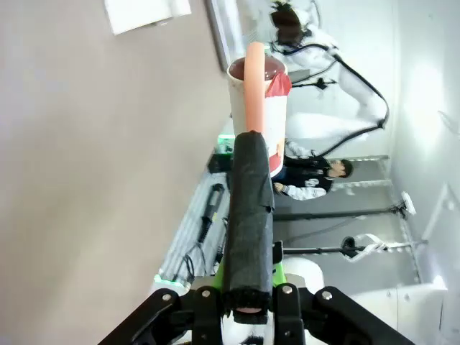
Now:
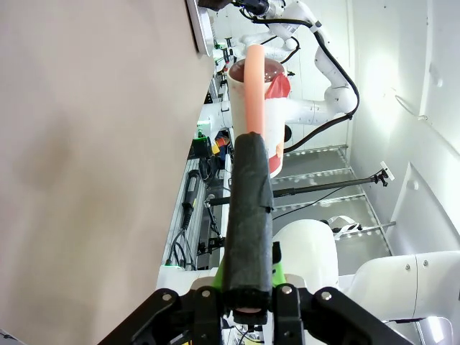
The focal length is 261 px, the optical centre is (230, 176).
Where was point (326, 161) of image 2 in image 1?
[366, 171]
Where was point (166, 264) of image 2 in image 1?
[174, 278]
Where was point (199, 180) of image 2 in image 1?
[222, 195]
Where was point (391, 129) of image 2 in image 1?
[431, 144]
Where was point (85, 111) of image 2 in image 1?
[74, 176]
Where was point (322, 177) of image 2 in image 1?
[360, 188]
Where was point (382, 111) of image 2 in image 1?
[423, 124]
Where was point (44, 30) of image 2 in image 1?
[28, 114]
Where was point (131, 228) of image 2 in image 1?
[119, 266]
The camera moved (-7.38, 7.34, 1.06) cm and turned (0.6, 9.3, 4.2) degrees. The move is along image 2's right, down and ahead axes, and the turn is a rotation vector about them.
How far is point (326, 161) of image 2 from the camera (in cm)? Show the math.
Same point in image 1: (366, 171)
Lens distortion: too large to triangulate
Depth ≈ 433.3 cm
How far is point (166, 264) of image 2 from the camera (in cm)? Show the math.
Same point in image 1: (174, 278)
Lens distortion: too large to triangulate
Depth ≈ 62.8 cm
